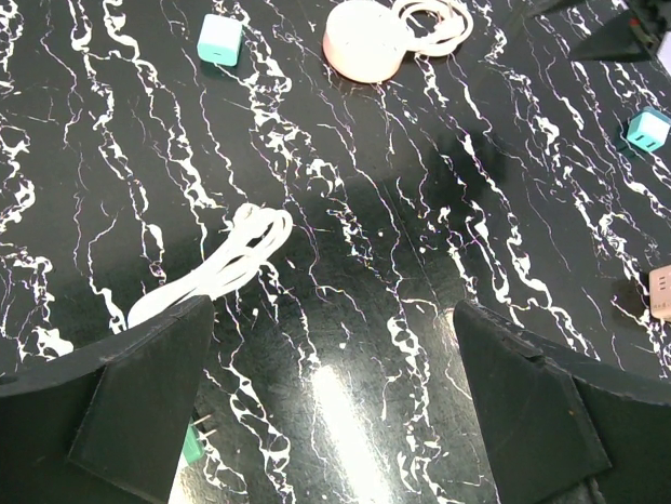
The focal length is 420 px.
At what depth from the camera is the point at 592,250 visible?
0.501m

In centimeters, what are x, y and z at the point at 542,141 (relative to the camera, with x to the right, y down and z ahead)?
(26.8, -14.3, 53.9)

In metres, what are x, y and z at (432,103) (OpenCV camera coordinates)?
(0.121, -0.185, 0.525)

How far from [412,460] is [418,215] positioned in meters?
0.250

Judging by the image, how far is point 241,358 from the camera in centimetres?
38.9

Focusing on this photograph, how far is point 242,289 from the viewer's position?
40.9 centimetres

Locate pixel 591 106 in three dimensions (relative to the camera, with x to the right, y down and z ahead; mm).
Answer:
(354, -201, 576)

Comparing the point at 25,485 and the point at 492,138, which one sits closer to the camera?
the point at 25,485

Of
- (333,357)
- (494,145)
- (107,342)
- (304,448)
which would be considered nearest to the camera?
(107,342)

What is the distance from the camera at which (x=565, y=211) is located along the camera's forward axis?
0.511 m

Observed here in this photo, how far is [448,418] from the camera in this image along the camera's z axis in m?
0.408

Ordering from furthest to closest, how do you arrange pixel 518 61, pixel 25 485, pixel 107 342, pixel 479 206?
pixel 518 61 > pixel 479 206 > pixel 107 342 > pixel 25 485

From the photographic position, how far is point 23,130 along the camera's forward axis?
418mm

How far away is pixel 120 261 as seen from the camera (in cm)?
39.6

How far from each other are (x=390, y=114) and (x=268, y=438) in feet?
1.245

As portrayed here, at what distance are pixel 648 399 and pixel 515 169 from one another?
500mm

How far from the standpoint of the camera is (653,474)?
6.0cm

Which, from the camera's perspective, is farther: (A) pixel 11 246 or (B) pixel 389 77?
(B) pixel 389 77

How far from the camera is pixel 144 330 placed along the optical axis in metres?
0.107

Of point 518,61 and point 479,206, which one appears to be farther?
point 518,61

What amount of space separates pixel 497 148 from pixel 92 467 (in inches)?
21.06

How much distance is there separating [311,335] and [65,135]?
31.9cm

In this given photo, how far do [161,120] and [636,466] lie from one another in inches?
18.98
